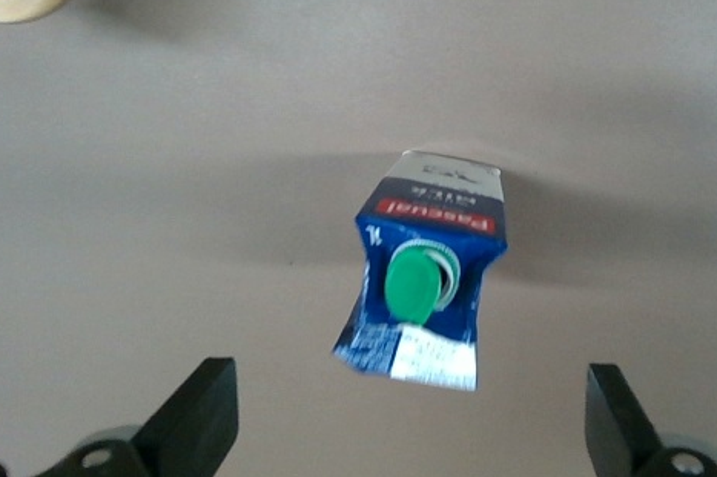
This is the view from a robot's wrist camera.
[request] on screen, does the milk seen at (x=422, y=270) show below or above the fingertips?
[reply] In the camera image, the milk seen at (x=422, y=270) is above the fingertips.
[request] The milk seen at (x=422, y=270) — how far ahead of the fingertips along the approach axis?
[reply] That'd be 3.7 in.
